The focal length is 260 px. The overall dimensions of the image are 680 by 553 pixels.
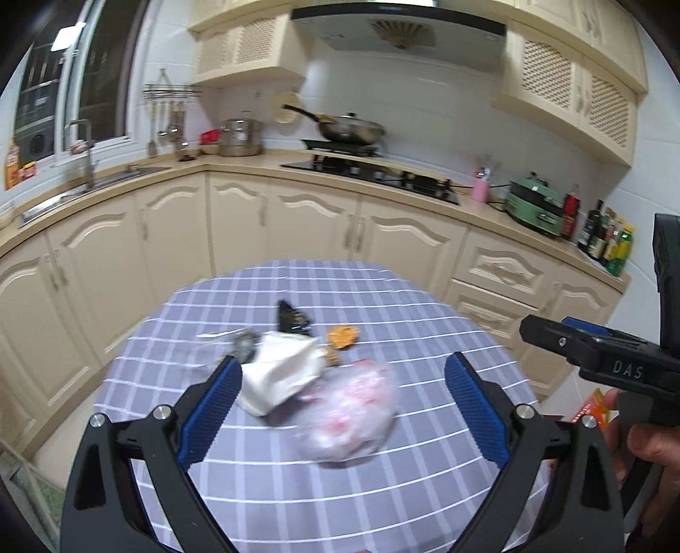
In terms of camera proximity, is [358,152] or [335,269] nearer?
[335,269]

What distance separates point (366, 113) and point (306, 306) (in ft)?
4.367

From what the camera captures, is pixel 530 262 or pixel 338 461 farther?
pixel 530 262

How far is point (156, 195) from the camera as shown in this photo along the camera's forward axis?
891 millimetres

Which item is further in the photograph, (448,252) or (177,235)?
(177,235)

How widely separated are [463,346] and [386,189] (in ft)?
2.256

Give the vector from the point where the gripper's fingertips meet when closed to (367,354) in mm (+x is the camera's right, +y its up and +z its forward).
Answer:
(35, -56, 198)

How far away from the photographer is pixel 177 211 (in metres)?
1.046

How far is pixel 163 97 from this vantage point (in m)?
1.062

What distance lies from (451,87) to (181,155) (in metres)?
1.716

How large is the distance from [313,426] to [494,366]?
27.5 cm

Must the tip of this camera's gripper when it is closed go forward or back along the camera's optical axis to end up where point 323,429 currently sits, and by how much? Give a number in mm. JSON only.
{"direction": "forward", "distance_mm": 72}

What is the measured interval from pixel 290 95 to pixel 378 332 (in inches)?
62.72

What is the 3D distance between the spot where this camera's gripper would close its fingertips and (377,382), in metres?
0.130

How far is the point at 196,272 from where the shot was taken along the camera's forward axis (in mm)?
1298

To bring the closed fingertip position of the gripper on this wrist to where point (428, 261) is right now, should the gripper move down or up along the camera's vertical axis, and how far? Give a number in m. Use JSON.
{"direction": "up", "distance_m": 0.119}

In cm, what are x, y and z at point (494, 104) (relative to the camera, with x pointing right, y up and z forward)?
(77.2, 90.6, 91.7)

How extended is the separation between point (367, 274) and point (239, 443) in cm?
37.5

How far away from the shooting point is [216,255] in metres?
1.361

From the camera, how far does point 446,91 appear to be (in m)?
1.028

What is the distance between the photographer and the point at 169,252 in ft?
3.531

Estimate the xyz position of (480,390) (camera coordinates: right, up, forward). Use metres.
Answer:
(0.050, -0.038, 0.079)

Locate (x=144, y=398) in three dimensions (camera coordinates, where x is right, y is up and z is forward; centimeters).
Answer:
(-21.9, -12.7, 20.9)

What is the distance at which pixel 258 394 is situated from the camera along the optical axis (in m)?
0.208

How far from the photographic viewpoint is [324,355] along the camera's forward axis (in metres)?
0.265

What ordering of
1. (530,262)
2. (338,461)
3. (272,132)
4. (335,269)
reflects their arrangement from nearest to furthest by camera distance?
(338,461) < (335,269) < (530,262) < (272,132)

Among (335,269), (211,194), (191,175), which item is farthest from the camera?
(211,194)
